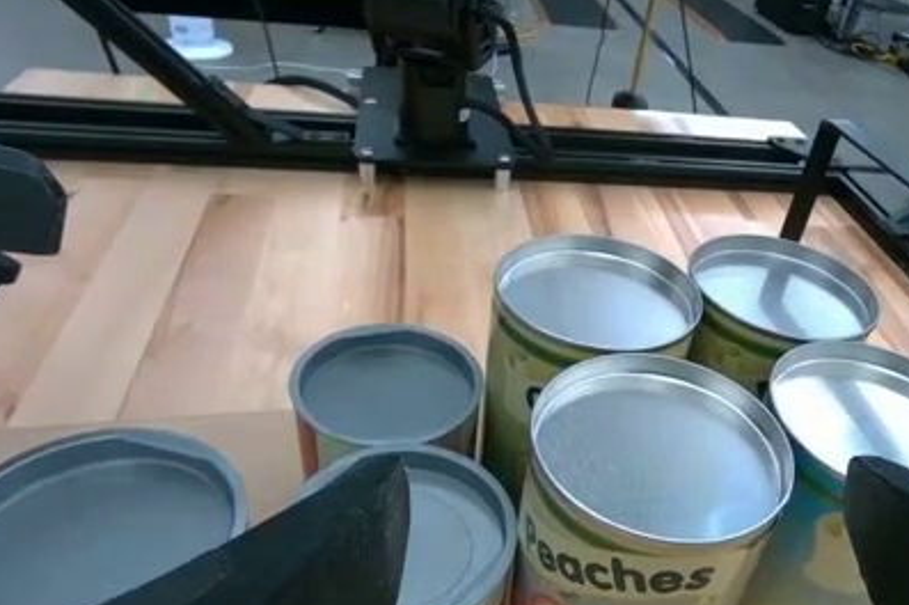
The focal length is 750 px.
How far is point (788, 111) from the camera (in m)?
3.25
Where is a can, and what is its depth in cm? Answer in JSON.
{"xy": [637, 558], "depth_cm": 16.9}
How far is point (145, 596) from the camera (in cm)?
6.5
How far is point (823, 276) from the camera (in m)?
0.27
